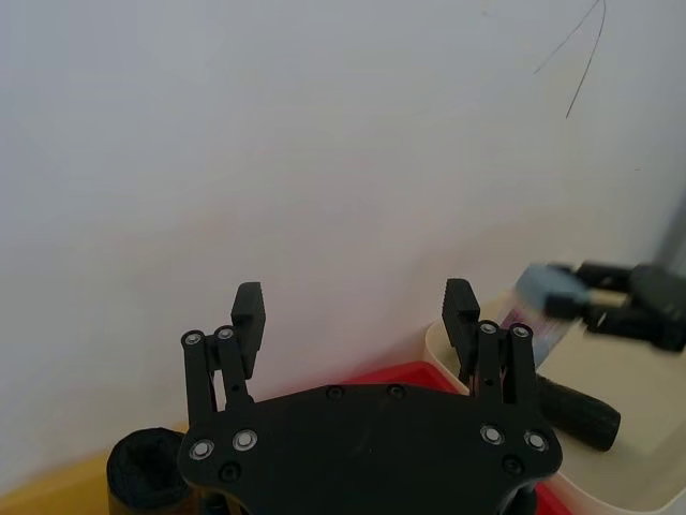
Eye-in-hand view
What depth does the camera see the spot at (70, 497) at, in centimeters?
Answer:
About 28.8 centimeters from the camera.
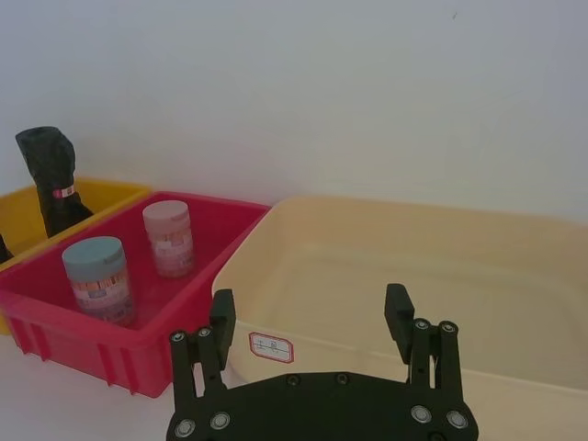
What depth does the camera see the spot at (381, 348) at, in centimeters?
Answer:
About 32.8 centimeters from the camera.
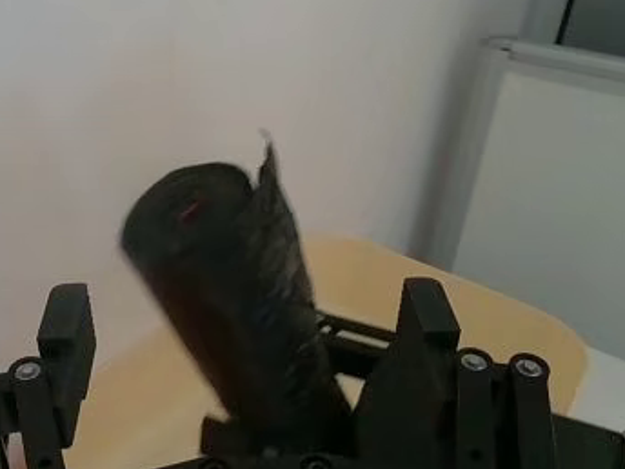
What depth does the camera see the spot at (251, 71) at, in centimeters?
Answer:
About 49.4 centimeters from the camera.
